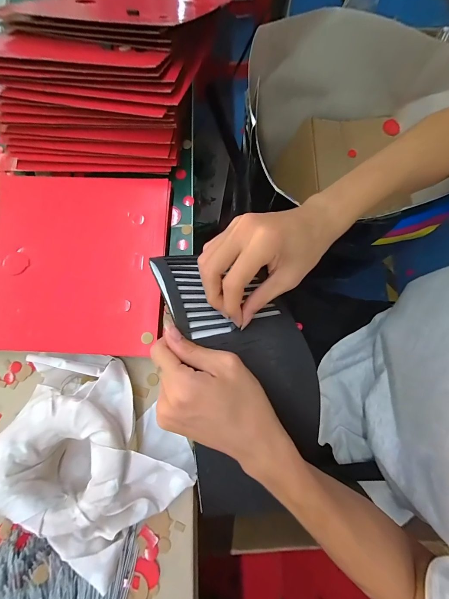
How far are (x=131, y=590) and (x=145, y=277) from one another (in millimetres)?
320

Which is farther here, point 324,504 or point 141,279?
point 141,279

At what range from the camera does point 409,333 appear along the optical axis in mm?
303

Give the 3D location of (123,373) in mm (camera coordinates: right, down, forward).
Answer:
(-114, 83, 288)

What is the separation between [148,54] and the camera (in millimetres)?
294

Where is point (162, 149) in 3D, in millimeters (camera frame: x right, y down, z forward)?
(-77, -178, 321)

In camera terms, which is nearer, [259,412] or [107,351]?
[259,412]

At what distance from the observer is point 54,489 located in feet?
0.782

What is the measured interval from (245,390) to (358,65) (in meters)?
0.506

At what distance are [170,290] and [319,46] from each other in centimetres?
42.7

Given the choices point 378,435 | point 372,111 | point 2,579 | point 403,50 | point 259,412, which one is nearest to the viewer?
point 259,412

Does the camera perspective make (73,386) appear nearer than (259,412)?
No

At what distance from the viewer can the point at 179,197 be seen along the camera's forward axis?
1.159 feet

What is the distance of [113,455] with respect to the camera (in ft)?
0.761

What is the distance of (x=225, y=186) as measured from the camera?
3.309 feet

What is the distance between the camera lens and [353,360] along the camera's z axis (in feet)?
1.304

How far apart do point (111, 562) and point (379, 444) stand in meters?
0.311

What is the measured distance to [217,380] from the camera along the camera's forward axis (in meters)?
0.189

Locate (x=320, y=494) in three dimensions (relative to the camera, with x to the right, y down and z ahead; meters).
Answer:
(0.072, 0.151, 0.208)

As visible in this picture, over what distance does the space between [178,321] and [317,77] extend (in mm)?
463

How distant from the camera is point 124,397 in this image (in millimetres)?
274

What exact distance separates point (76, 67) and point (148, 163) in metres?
0.109

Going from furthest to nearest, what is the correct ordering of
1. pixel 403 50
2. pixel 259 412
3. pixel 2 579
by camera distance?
pixel 403 50, pixel 2 579, pixel 259 412
